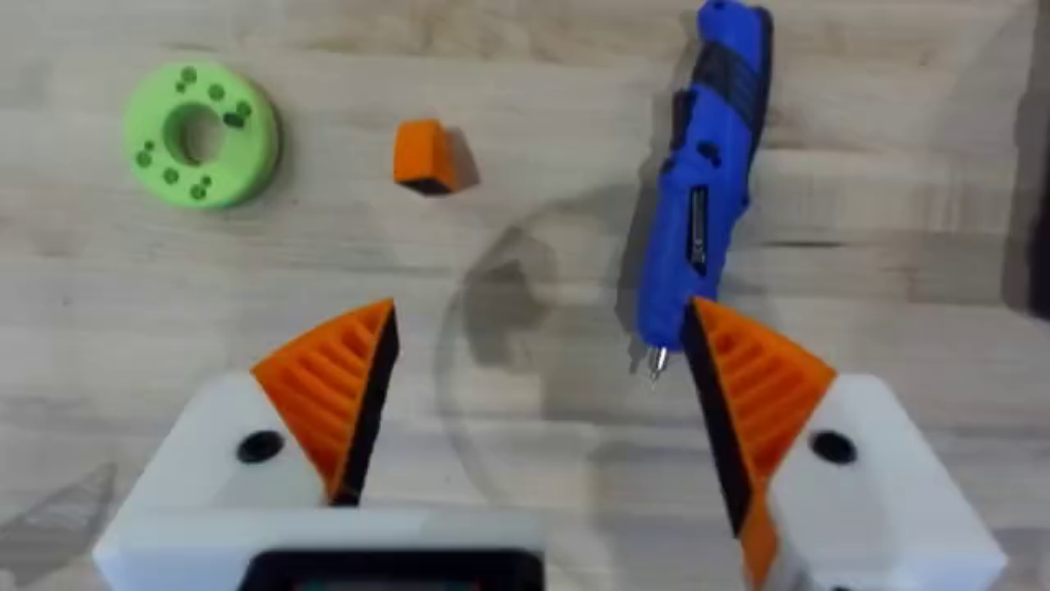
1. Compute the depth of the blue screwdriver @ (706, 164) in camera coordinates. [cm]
34.0
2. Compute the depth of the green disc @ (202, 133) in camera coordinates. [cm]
38.0
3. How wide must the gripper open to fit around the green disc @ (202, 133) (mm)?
92
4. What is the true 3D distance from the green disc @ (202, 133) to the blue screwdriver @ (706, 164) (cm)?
31.1
